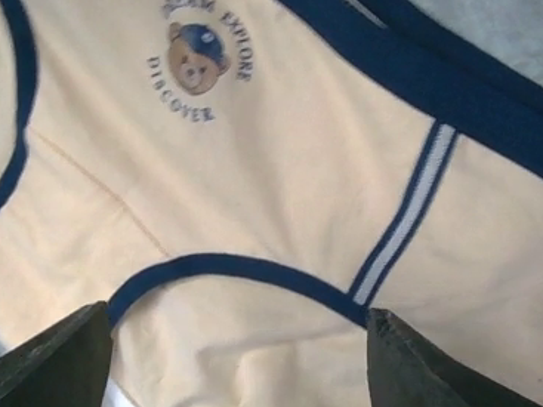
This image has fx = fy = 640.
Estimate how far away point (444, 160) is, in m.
0.19
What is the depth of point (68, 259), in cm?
25.6
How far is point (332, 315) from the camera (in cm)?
22.4
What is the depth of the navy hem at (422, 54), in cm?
18.0
